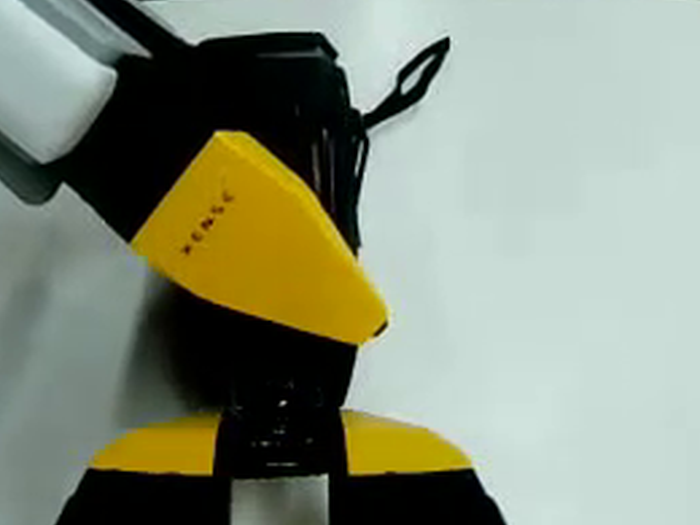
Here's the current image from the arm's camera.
Q1. Please report the distance between the lens and the spot at (574, 440). Answer in centimetres.
A1. 15.4cm

Q2. In three-dimensional space, how far apart are the spot at (663, 235) and the spot at (612, 65), in centimetres?
A2. 16.3cm

Q3. What distance separates the spot at (663, 235) from the camera, in centimetres?
A3. 21.4cm

Q4. Nearer to camera: the spot at (165, 227), or the spot at (612, 65)?
A4. The spot at (165, 227)

Q5. Estimate the distance between the camera and the spot at (165, 464). Answer in centimetres.
A5. 8.8cm

Q6. Is the spot at (467, 249) less than 9cm from the camera? True or false?
A6. False

